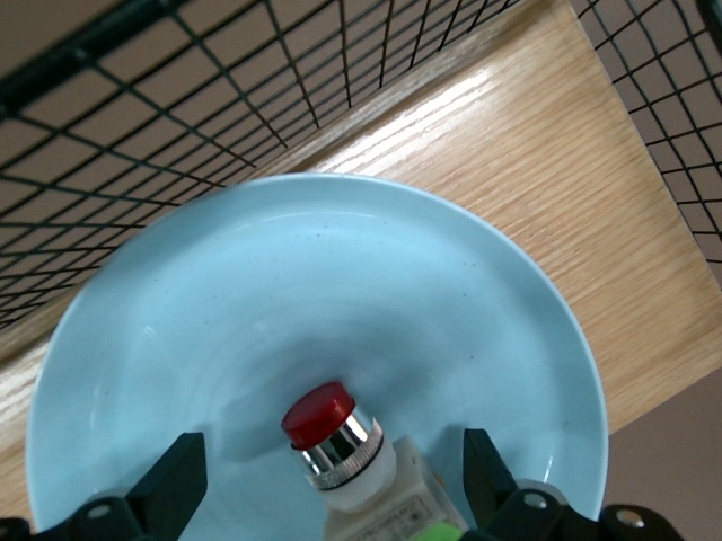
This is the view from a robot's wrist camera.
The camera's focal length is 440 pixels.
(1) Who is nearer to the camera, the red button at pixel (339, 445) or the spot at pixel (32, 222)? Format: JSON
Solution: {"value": "spot at pixel (32, 222)"}
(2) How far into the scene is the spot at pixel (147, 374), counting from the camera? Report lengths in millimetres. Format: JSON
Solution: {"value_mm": 151}
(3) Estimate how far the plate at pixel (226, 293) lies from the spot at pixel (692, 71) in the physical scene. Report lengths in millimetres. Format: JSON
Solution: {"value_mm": 166}
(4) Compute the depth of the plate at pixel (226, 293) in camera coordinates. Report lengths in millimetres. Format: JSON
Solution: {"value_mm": 149}
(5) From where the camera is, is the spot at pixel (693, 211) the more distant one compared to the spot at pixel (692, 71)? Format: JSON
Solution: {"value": true}
